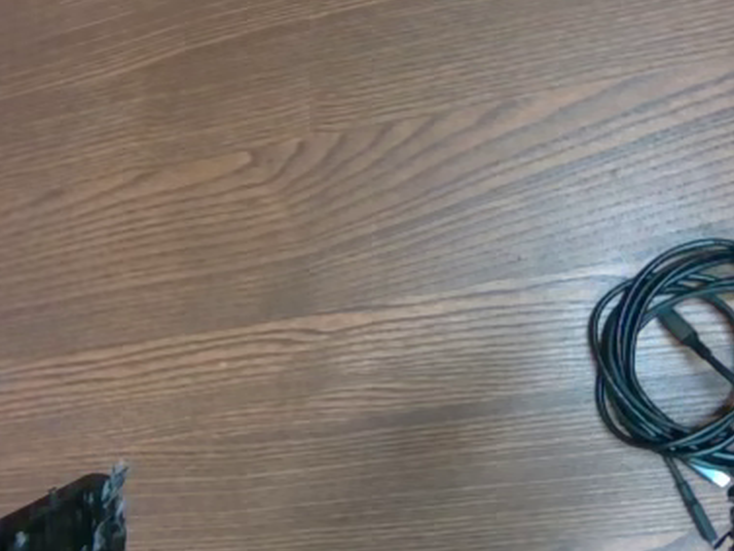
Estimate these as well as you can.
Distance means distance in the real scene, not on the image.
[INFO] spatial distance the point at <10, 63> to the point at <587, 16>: 44 centimetres
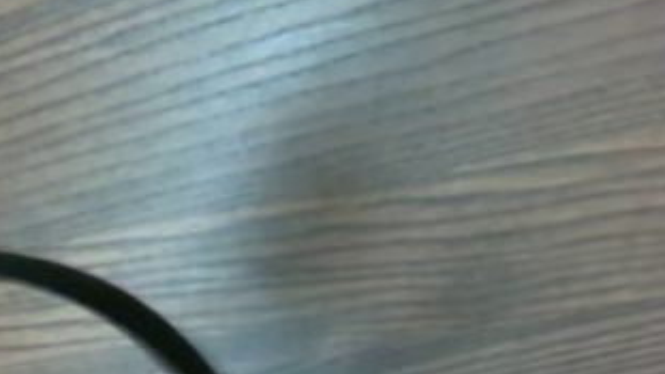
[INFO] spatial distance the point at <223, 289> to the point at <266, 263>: 2 centimetres
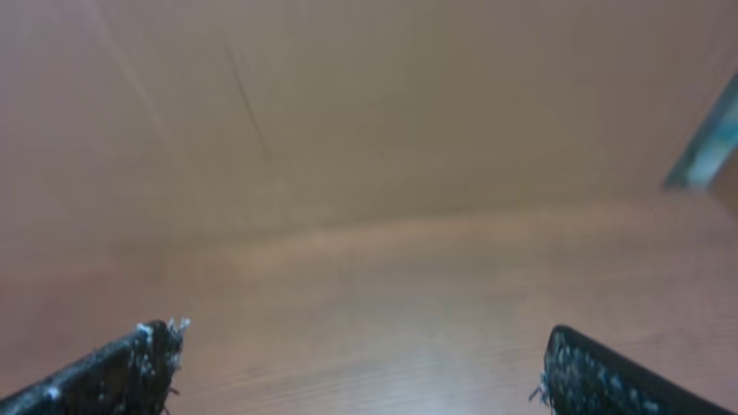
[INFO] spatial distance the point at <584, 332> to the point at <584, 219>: 21 centimetres
